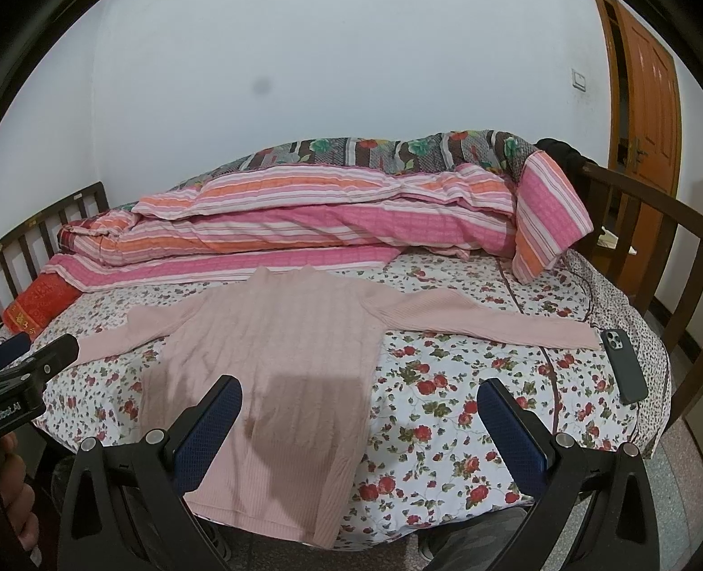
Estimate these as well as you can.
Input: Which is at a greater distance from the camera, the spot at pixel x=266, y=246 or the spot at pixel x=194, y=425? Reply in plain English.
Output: Of the two, the spot at pixel x=266, y=246 and the spot at pixel x=194, y=425, the farther is the spot at pixel x=266, y=246.
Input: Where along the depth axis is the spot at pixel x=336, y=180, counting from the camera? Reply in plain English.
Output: The spot at pixel x=336, y=180 appears at a camera distance of 64.5 centimeters.
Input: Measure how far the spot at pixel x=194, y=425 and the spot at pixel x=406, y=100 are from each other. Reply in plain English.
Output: Between the spot at pixel x=194, y=425 and the spot at pixel x=406, y=100, the distance is 88.8 centimeters.
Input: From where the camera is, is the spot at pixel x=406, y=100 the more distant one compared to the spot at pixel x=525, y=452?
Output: yes
